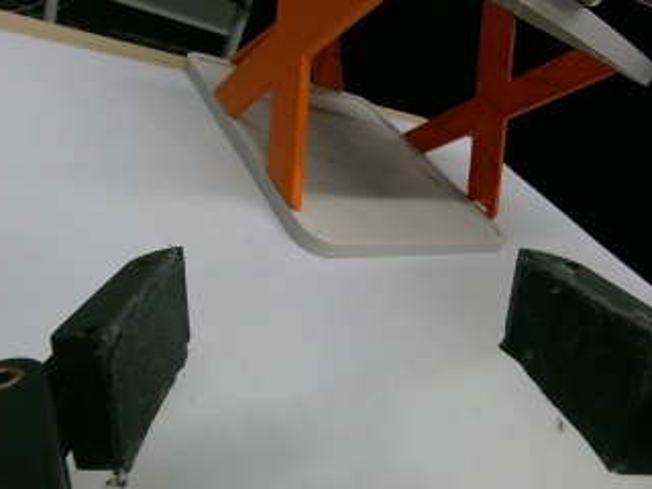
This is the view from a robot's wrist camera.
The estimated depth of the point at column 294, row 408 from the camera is 182 mm.
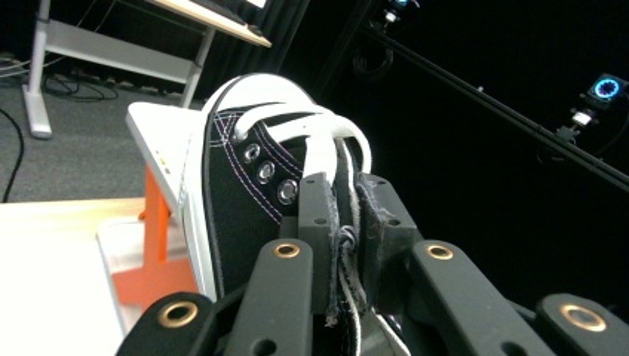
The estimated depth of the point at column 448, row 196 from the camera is 1343 mm.
